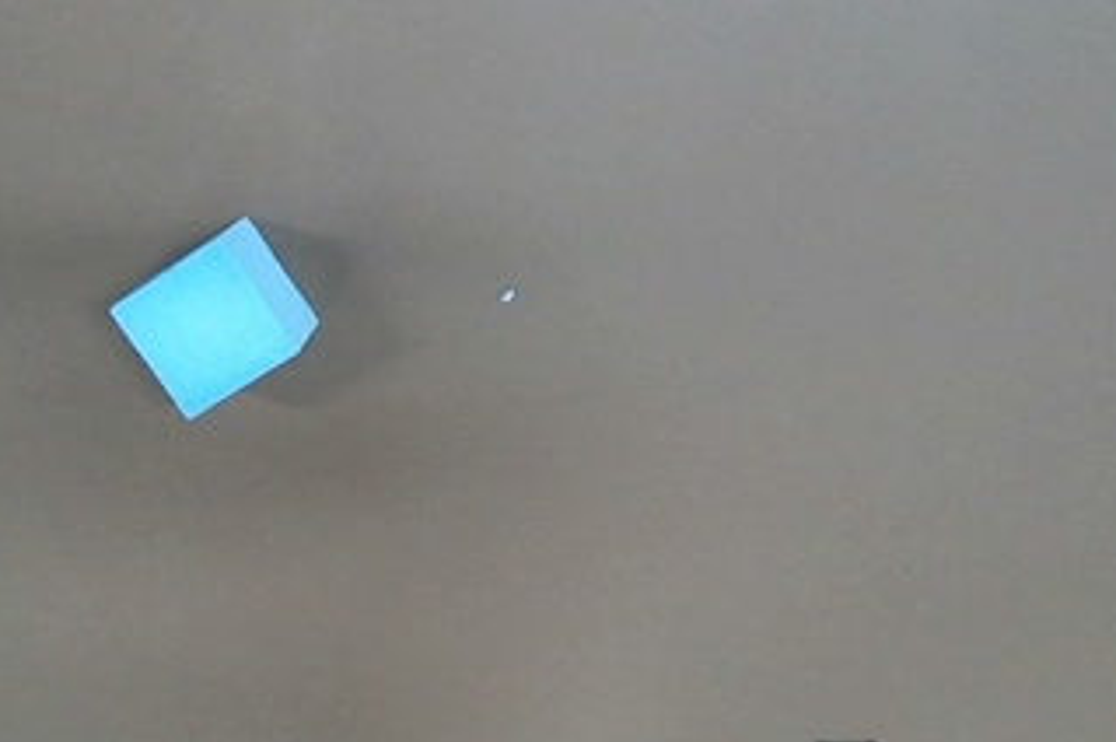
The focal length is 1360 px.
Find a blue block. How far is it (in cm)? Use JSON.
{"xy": [211, 323], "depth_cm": 58.3}
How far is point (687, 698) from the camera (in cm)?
67.5
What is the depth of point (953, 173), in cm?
62.3
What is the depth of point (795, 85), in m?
0.617
